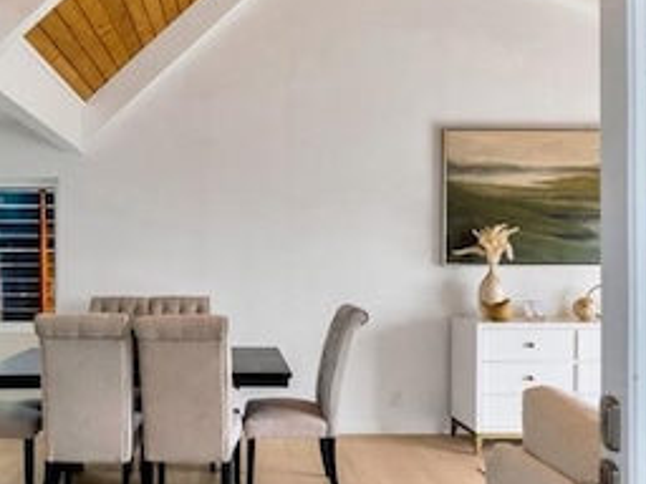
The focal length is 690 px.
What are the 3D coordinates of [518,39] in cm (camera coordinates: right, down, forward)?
(135, -143, 522)

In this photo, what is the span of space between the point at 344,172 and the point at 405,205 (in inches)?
19.4

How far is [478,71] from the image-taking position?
5.18 meters

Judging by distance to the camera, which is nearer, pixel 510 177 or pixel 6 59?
pixel 6 59

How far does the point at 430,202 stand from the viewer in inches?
200

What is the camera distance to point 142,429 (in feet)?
10.1

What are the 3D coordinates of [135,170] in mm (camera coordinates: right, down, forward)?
(-1381, -512, 4867)

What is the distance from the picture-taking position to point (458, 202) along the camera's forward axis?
5.05m

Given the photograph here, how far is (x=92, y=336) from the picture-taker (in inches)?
114

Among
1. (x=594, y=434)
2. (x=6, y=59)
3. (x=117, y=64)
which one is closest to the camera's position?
(x=594, y=434)

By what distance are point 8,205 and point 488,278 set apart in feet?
11.6

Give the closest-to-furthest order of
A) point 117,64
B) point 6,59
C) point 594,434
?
point 594,434 < point 6,59 < point 117,64

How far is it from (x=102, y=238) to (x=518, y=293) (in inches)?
119

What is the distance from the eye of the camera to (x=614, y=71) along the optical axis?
1039 millimetres

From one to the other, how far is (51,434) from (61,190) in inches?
91.3

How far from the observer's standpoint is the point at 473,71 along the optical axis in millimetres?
5175

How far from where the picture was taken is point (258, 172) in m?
4.97

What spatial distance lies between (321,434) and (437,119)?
8.54ft

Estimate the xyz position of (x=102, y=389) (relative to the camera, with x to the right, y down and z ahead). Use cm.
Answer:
(-100, 67, 296)

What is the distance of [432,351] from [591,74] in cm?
224

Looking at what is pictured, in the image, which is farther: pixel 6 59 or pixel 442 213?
pixel 442 213

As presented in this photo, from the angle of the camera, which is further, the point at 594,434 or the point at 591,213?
the point at 591,213

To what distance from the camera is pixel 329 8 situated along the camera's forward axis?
507 cm
